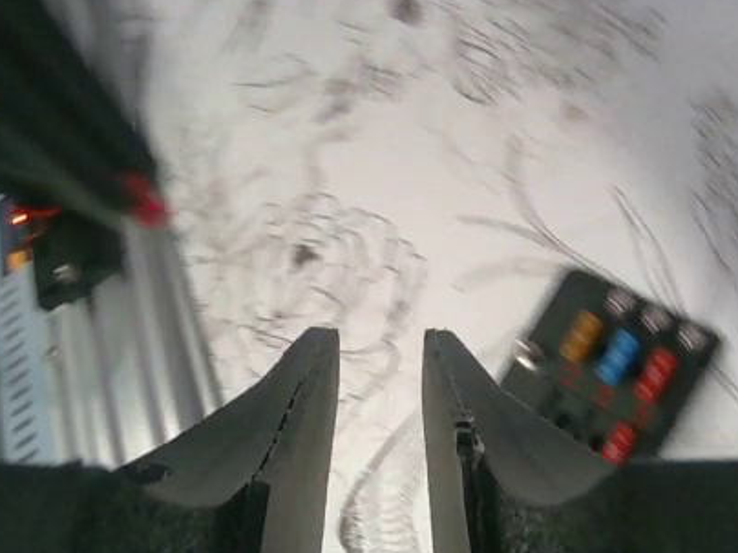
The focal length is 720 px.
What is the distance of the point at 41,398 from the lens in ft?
1.473

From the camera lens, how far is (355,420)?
0.340 meters

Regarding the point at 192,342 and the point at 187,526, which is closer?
the point at 187,526

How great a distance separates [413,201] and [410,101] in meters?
0.060

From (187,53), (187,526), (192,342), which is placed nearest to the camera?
(187,526)

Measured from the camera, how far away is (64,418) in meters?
0.433

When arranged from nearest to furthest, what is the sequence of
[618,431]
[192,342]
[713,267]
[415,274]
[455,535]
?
[455,535] < [618,431] < [713,267] < [415,274] < [192,342]

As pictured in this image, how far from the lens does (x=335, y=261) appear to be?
37.4cm

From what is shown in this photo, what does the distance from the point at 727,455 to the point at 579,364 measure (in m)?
0.061

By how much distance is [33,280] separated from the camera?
1.567ft

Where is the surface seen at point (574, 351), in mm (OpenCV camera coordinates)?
(77, 28, 269)

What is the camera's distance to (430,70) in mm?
383

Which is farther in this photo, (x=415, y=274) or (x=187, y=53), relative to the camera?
(x=187, y=53)

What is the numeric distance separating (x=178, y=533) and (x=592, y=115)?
1.057ft

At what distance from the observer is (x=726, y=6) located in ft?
1.024

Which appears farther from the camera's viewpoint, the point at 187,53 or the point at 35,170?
the point at 187,53

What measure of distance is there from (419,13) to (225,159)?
145 millimetres

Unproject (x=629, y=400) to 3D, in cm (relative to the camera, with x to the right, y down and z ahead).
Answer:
(9.5, 4.5, 26.1)

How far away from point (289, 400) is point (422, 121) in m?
0.295

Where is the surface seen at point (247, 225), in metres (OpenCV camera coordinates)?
(-0.069, -0.029, 0.413)

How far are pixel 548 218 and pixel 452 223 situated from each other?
0.157ft

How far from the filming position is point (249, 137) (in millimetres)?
435

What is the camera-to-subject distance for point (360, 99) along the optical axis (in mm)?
401
